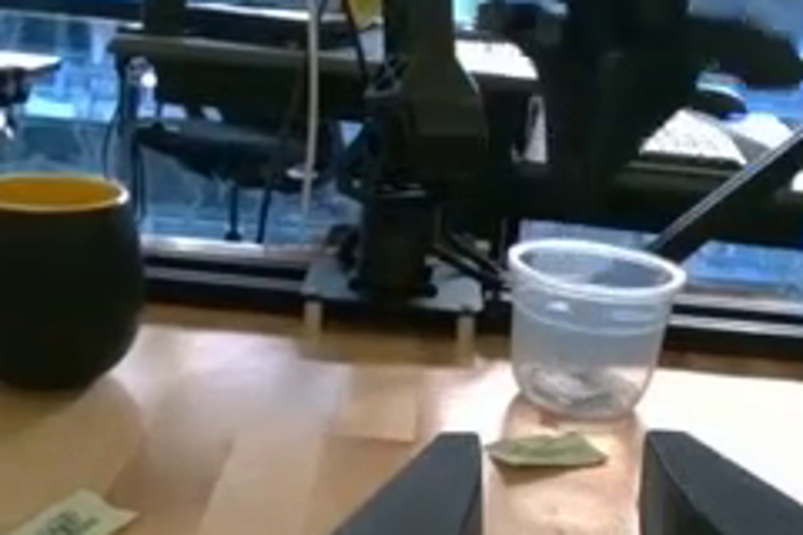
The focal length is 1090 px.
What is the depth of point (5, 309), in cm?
57.3
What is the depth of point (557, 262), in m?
0.690
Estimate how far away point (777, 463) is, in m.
0.606
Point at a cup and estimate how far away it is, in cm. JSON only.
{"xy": [48, 245], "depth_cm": 57.0}
